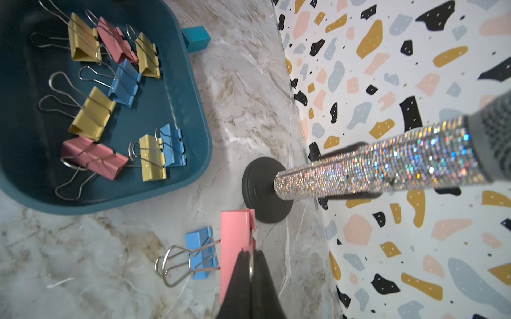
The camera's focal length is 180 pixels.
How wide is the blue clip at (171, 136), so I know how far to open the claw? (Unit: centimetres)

2.8cm

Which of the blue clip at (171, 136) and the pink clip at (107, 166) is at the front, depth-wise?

the pink clip

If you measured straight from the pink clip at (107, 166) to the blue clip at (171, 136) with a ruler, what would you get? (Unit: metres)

0.076m

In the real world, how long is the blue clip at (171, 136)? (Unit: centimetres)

4.9cm

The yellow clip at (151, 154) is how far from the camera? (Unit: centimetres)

22.0cm

